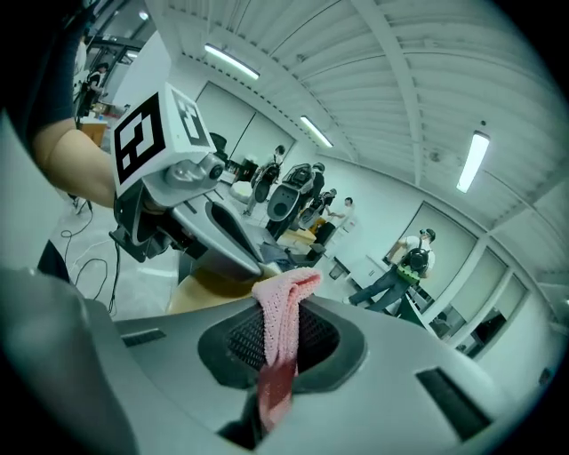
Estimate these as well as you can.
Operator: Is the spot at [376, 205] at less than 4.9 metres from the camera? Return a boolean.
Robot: True
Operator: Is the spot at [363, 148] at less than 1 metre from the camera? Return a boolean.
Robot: False
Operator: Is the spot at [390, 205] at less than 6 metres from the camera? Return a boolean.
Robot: True
